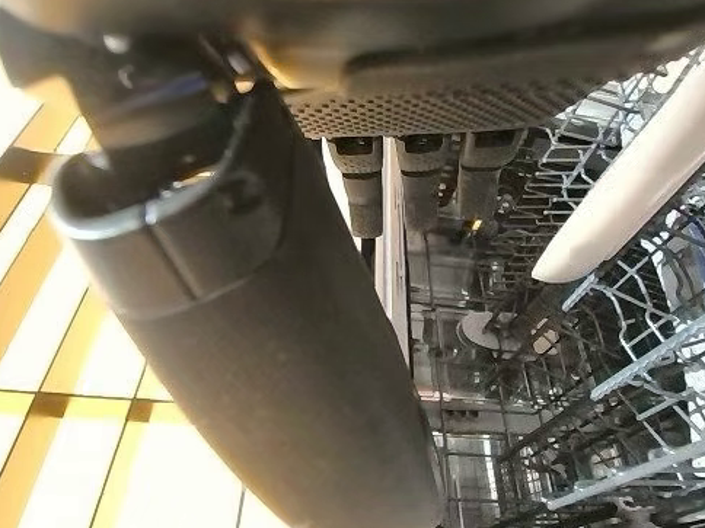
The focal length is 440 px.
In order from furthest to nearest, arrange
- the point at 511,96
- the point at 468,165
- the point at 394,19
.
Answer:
the point at 468,165, the point at 511,96, the point at 394,19

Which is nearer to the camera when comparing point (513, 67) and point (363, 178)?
point (513, 67)

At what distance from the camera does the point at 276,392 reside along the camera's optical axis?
6.2cm

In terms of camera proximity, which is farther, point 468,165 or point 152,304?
point 468,165

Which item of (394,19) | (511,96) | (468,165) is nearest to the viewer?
(394,19)

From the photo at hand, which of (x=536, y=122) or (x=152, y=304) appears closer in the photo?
(x=152, y=304)

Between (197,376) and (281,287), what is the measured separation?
18 millimetres

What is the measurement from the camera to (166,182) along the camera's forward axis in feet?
0.174

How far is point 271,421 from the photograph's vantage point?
2.55 inches

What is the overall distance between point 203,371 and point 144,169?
0.027 m

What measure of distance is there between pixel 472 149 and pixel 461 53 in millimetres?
84

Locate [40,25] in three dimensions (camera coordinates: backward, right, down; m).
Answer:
(-0.052, -0.033, -0.025)

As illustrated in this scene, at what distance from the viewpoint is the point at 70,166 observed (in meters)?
0.060

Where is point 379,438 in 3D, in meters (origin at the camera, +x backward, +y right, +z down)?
(-0.073, 0.005, 0.030)

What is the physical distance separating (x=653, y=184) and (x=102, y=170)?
0.840 ft

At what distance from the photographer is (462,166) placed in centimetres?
14.7

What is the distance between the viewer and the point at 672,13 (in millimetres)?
49

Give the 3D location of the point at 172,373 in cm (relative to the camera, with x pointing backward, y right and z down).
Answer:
(-6.4, -2.5, 1.6)

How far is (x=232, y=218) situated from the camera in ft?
0.172

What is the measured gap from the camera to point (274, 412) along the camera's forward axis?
0.209 feet

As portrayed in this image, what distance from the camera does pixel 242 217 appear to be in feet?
0.174
